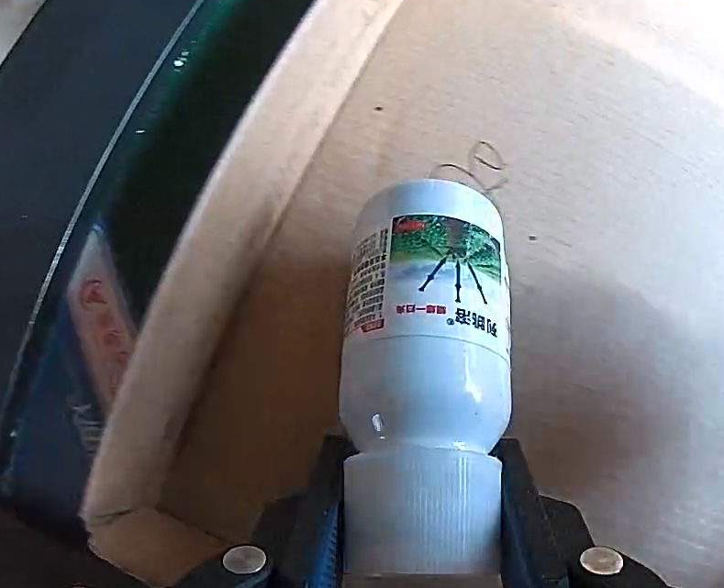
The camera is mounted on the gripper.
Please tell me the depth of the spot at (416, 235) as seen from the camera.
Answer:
118 mm
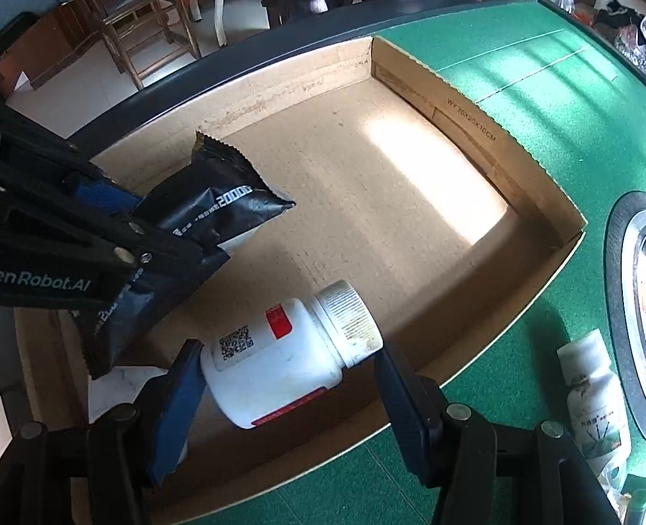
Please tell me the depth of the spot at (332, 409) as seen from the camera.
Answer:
137 mm
